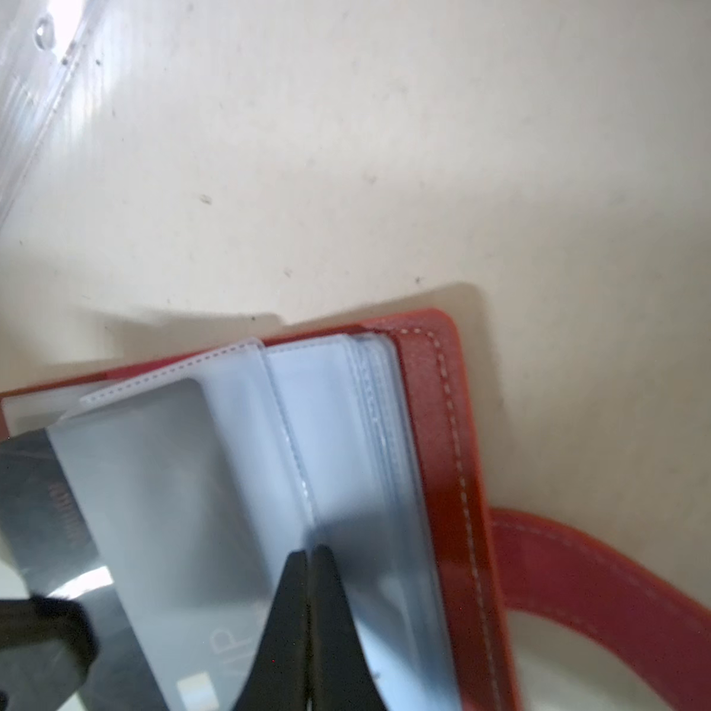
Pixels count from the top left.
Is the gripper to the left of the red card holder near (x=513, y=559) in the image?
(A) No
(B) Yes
(B)
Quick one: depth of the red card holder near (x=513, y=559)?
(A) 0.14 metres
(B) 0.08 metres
(B)
